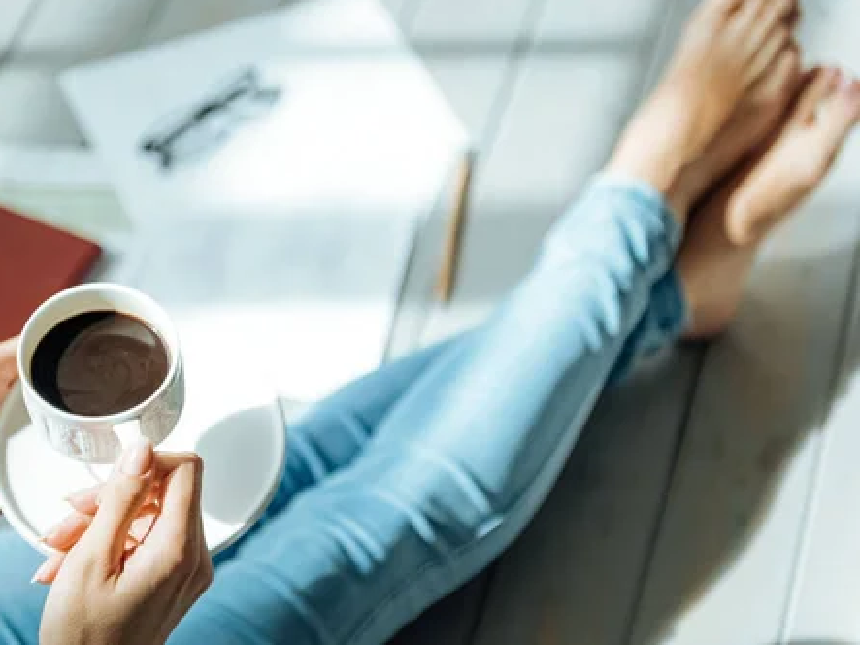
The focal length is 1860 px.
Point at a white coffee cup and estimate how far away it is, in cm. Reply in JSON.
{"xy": [105, 426], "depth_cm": 88.0}
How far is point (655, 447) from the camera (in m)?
1.19
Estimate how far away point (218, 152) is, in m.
1.27
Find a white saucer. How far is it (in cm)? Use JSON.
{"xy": [200, 428], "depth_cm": 97.7}
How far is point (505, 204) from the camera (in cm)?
126.8
